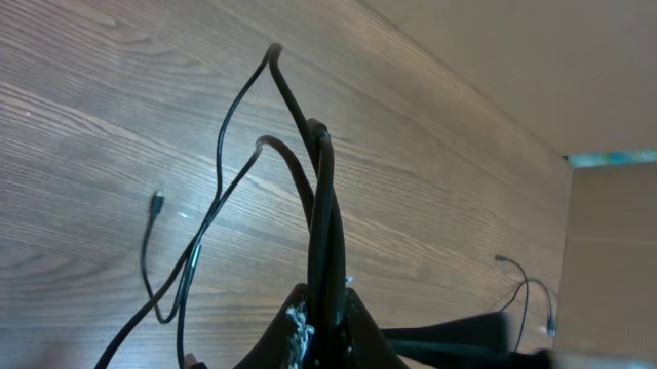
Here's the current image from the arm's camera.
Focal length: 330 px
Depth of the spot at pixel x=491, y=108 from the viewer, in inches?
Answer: 31.4
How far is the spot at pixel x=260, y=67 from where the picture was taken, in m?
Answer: 0.503
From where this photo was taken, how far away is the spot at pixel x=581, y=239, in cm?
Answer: 91.5
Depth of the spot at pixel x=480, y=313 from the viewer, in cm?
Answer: 73.6
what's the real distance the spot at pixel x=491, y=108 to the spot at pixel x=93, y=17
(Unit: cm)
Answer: 78.4
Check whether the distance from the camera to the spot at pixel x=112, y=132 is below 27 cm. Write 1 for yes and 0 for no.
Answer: 0
